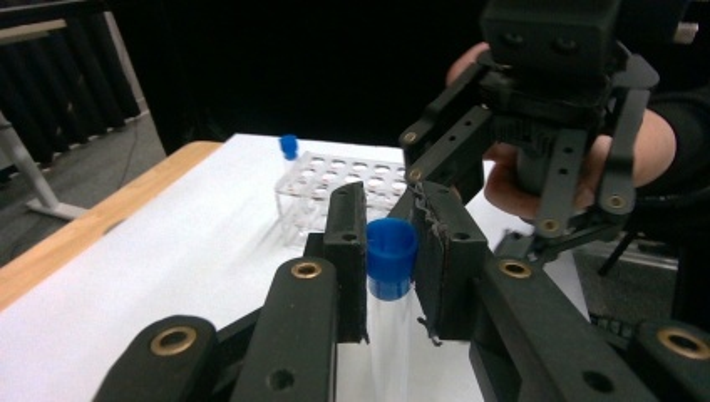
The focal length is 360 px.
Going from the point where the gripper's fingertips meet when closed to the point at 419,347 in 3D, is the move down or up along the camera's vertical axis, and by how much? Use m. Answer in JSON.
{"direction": "down", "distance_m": 0.108}

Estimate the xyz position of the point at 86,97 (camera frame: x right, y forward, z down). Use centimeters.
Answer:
(-149.6, 201.3, -57.6)

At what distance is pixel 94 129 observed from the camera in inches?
83.06

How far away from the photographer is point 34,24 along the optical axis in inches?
37.84

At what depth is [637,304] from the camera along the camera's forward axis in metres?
1.123

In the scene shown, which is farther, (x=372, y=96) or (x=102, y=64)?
(x=102, y=64)

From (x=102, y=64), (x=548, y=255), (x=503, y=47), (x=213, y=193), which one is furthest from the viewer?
(x=102, y=64)

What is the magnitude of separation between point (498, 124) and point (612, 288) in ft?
4.306

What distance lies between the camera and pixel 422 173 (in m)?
0.161

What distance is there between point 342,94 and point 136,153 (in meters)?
1.478

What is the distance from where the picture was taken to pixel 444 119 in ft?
0.599

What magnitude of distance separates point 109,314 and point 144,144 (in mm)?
2060

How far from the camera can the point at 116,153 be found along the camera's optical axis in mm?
1996

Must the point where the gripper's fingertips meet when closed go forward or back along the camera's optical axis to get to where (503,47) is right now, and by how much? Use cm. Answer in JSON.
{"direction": "forward", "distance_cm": 5.1}

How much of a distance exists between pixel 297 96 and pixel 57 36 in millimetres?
1571

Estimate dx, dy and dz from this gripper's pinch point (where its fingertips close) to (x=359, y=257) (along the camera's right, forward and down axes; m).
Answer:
(-0.010, -0.038, 0.005)

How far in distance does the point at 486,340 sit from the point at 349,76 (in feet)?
3.405

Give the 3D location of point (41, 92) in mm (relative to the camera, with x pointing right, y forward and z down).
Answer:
(-1583, 1824, -547)

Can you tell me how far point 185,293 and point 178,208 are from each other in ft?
0.506

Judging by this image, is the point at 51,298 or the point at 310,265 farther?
the point at 51,298

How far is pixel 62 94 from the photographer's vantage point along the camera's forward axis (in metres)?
1.897

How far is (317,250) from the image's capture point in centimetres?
8.2

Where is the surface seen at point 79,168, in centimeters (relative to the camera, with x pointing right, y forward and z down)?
(-141.9, 186.3, -16.9)

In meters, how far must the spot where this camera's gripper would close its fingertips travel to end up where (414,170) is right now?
0.057

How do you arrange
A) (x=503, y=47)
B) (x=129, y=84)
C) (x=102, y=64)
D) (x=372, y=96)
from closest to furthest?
(x=503, y=47), (x=372, y=96), (x=102, y=64), (x=129, y=84)

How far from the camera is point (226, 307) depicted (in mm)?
322
